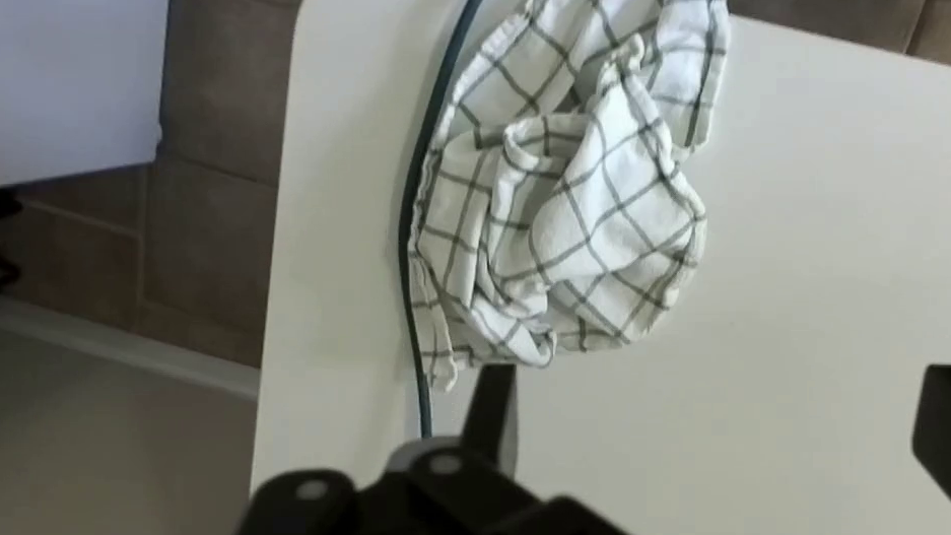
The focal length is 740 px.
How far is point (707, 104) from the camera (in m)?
0.491
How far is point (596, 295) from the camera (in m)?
0.536
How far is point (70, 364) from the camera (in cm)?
144.7
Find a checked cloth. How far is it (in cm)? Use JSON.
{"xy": [575, 192], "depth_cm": 46.6}
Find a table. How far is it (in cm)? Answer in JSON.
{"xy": [931, 252], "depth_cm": 50.4}
